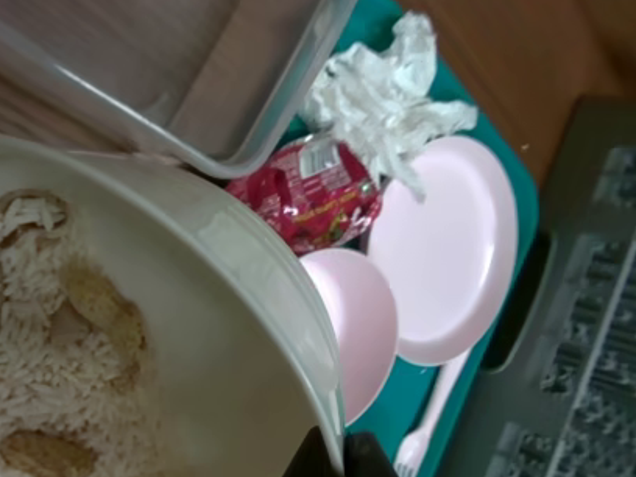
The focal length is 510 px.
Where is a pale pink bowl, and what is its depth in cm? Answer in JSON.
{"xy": [351, 284], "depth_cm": 33.6}
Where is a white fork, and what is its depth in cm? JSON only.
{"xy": [413, 446], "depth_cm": 44.0}
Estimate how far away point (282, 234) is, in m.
0.292
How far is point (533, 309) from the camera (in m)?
0.478
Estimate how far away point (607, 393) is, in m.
0.660
